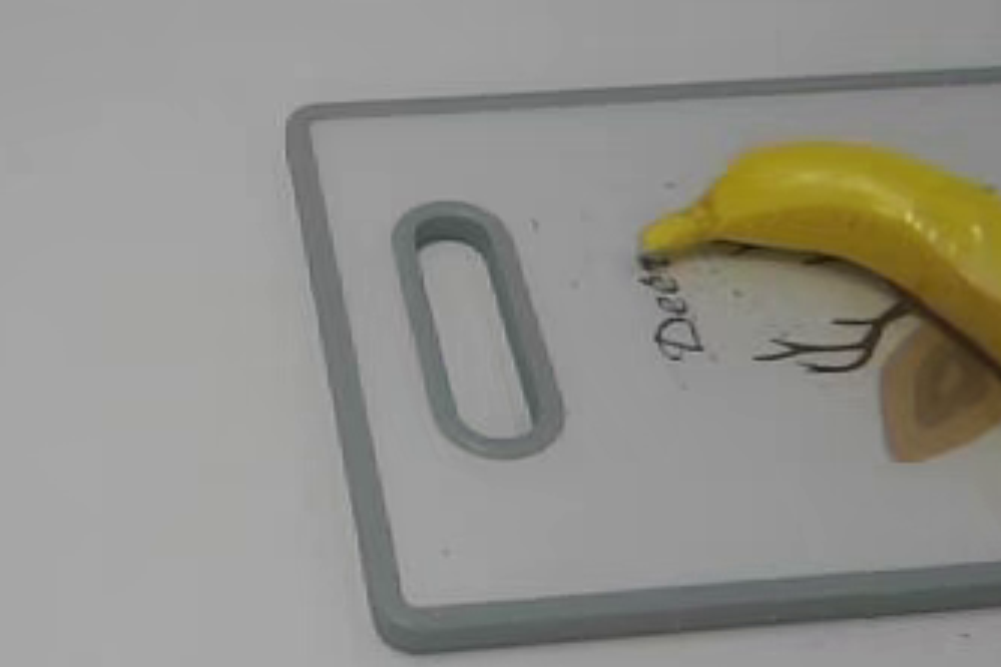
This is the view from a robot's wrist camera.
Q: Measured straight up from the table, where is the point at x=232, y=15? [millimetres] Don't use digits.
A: zero millimetres
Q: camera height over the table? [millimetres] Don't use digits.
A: three hundred thirty-eight millimetres
